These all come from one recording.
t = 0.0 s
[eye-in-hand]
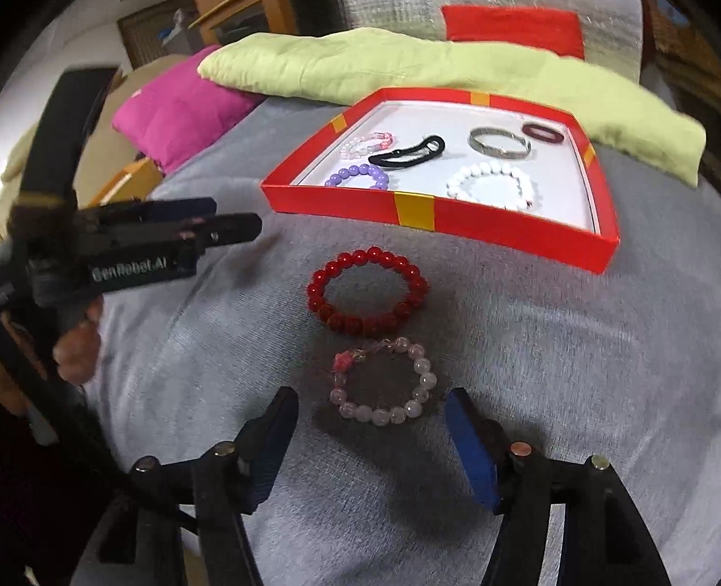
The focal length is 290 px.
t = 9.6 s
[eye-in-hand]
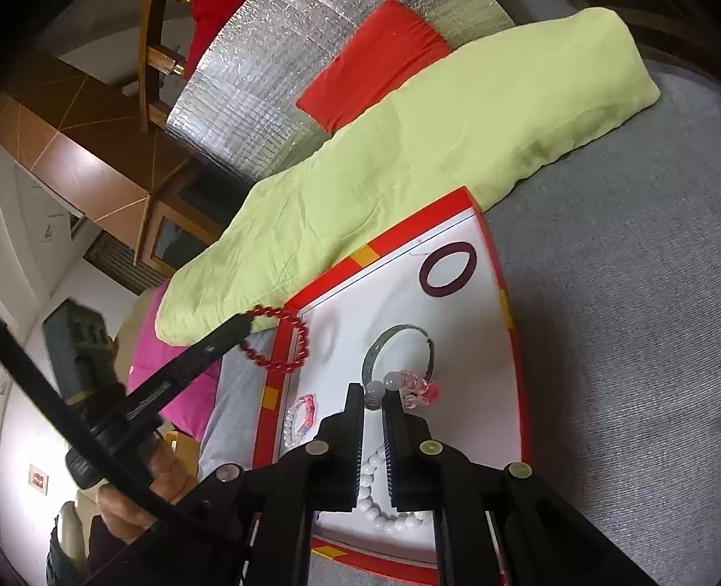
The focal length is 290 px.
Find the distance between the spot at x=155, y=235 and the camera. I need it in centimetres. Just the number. 85.1
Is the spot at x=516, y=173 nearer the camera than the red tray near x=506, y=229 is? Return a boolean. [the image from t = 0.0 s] False
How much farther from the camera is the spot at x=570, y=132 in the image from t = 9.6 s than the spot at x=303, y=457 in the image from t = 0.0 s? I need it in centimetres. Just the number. 4.7
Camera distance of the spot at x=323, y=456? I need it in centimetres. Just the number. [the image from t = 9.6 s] 7.2
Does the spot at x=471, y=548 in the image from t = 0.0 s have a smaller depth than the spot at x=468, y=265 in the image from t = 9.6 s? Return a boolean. True
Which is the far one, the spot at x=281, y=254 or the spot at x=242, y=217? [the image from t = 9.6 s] spot at x=242, y=217
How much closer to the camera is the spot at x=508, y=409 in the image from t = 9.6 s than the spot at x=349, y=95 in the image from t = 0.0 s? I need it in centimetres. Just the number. 23.1
